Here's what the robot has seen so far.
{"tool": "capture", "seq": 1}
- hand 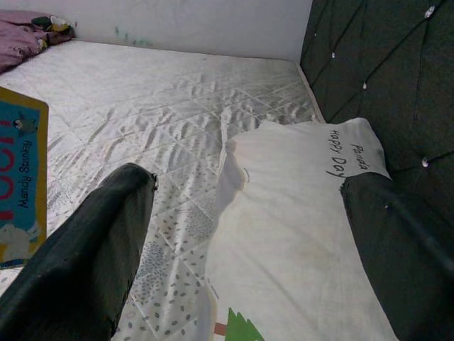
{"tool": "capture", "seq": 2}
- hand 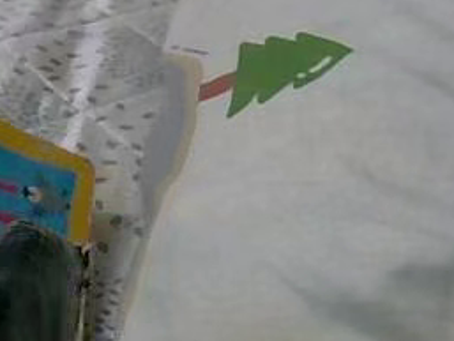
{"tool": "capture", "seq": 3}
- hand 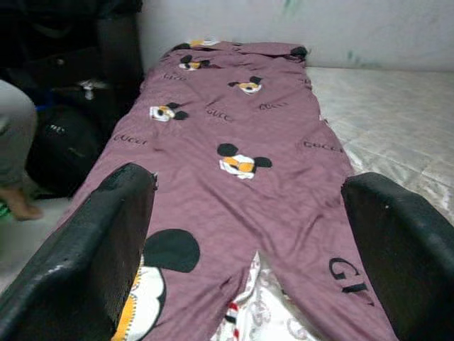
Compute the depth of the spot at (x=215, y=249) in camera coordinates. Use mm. 514
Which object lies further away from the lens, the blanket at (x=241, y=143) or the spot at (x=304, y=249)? blanket at (x=241, y=143)
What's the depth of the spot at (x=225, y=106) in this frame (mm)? 947
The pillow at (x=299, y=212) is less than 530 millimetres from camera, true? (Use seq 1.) Yes
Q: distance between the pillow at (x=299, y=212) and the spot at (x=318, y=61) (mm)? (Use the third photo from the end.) 824
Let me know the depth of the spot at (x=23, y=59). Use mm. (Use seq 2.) 503
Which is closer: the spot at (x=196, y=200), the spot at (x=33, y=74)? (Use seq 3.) spot at (x=196, y=200)
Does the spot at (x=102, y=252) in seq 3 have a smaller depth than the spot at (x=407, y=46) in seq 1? Yes
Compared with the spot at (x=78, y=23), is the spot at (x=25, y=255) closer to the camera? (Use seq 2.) Yes
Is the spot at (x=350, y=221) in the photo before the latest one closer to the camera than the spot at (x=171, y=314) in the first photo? Yes
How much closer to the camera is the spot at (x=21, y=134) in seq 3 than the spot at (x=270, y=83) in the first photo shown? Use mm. 232
